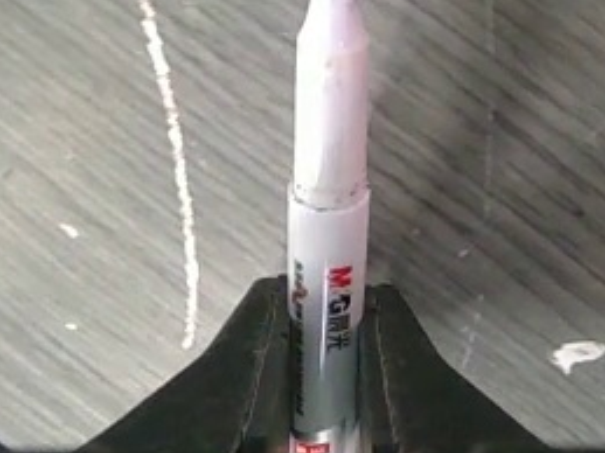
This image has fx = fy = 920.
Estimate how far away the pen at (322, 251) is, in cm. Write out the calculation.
True size: about 1.0 cm
Opposite edges: (288, 251), (365, 251)
Size in the image = 365 - 288 = 77 px
Depth = focal length * true size / size in the image = 920 * 1.0 / 77 = 11.9 cm
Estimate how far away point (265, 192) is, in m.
0.151
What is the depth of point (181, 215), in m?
0.159
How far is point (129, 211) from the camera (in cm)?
16.2
